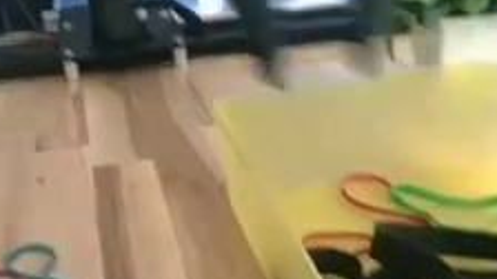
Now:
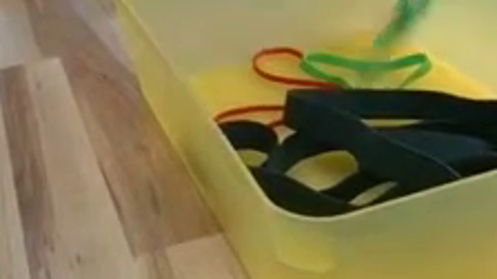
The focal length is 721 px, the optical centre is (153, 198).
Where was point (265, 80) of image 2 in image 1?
[352, 207]
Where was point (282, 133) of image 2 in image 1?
[367, 264]
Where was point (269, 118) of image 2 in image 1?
[355, 246]
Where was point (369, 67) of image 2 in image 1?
[456, 203]
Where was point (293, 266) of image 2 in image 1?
out of view
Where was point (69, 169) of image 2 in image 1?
[157, 275]
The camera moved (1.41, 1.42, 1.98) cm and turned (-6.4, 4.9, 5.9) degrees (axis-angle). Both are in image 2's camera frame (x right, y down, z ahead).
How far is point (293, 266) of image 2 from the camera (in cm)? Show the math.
Same point in image 1: out of view, so can't triangulate
Depth by eye ≈ 22.1 cm
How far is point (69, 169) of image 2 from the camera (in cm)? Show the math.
Same point in image 1: (157, 275)
Lens distortion: small
With the camera's turn undone = (157, 275) rotated by (6.4, -4.9, -5.9) degrees = (99, 197)
Parallax in x = 99 − 69 = 30 px
Pixels from centre = 99 − 153 = -54 px
Depth = (focal length × move right − pixels from centre × move ahead) ÷ parallax = (721 × 1.41 − (-54) × 1.98) ÷ 30 = (1016.61 − (-106.92)) ÷ 30 = 1123.53 ÷ 30 = 37.5 cm
